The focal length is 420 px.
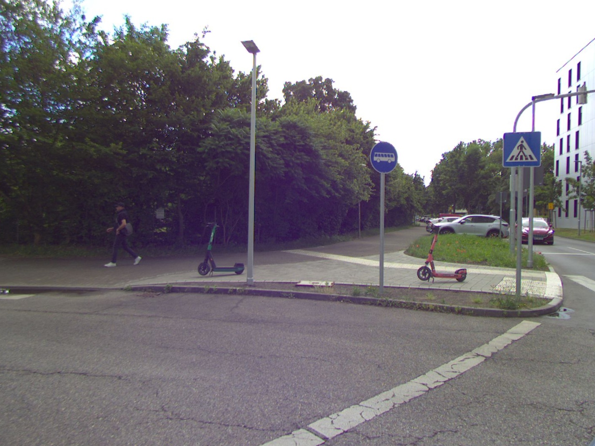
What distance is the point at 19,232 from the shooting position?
601 inches

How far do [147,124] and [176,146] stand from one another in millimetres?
1348

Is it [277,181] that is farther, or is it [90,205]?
[277,181]

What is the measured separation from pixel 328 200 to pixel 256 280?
10.5 metres

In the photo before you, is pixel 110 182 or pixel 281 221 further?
pixel 281 221

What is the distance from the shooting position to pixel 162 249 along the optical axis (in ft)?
48.5

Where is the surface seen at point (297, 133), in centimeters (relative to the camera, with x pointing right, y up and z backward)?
(0, 327, -1572)

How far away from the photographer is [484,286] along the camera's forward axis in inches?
340

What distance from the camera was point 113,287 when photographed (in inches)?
352

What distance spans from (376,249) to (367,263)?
3884mm

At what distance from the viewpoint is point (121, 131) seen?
15228mm

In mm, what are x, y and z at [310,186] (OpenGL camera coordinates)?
(526, 1457, -17474)

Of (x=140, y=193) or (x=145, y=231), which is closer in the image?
(x=140, y=193)

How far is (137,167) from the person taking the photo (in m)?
13.6

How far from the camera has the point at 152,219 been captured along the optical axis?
16059 millimetres

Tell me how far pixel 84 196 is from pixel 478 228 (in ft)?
69.7

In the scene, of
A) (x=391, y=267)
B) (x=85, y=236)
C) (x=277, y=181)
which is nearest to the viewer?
(x=391, y=267)

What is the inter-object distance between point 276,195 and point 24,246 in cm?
953

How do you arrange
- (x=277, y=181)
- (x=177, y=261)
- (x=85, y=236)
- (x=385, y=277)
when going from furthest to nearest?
(x=277, y=181) > (x=85, y=236) > (x=177, y=261) > (x=385, y=277)

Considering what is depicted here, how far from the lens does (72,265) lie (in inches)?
457

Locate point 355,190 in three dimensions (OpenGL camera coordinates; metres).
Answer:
(2.45, 1.34, -17.68)

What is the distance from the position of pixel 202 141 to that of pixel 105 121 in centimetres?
463

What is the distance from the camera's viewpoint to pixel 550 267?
12.2 m
